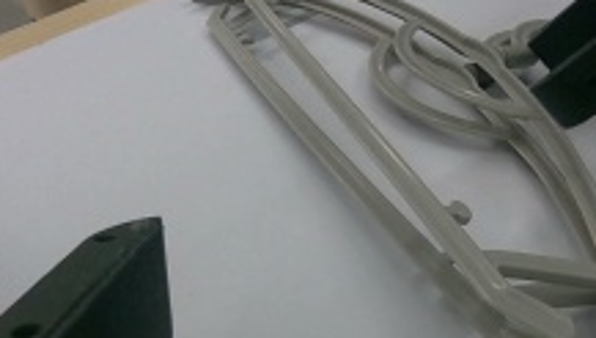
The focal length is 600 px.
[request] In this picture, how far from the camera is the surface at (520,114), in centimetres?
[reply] 29 centimetres.
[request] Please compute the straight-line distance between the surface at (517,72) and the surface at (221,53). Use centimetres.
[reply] 19 centimetres.
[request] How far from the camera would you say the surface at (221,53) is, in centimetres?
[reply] 40 centimetres.
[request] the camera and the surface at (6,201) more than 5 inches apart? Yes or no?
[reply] Yes.
